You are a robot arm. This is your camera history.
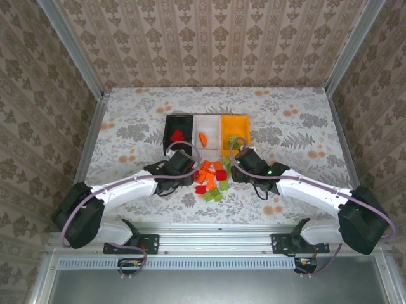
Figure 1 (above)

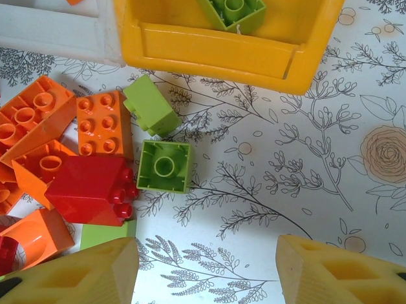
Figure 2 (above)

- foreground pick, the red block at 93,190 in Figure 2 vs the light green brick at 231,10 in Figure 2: the red block
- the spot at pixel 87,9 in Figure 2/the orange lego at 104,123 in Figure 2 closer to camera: the orange lego at 104,123 in Figure 2
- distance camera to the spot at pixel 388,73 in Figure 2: 17.6 centimeters
